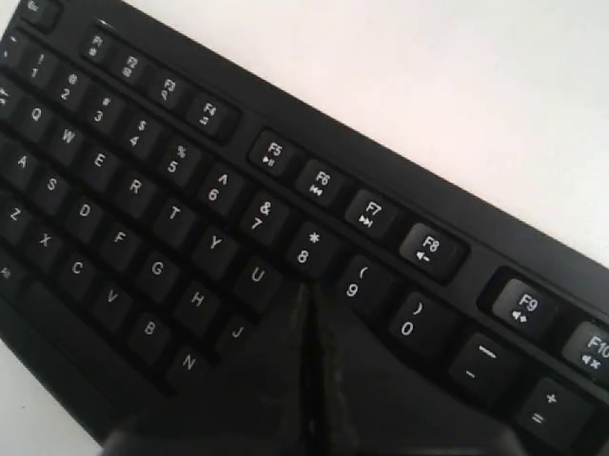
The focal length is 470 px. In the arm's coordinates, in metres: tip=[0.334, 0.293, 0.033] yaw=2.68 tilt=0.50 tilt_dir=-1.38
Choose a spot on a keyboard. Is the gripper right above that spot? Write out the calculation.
Keyboard: pixel (174, 190)
Where the gripper would land: (333, 322)
Offset right in the picture ≈ -0.060 m
Offset up in the picture ≈ 0.042 m
Picture right, in the arm's axes = (cos(yaw), sin(yaw)) = (cos(2.68), sin(2.68)) = (-0.895, 0.445)
Picture up, in the arm's axes = (-sin(yaw), cos(yaw)) = (-0.445, -0.895)
Move = offset right · picture right + offset up · picture up = -0.060 · (-0.895, 0.445) + 0.042 · (-0.445, -0.895) = (0.035, -0.064) m
New position = tip + move = (0.334, 0.293) + (0.035, -0.064) = (0.369, 0.229) m
Distance to move = √(0.035² + (-0.064)²) = 0.073 m
Lined up (within 0.02 m)? 0.073 ≥ 0.02, so no
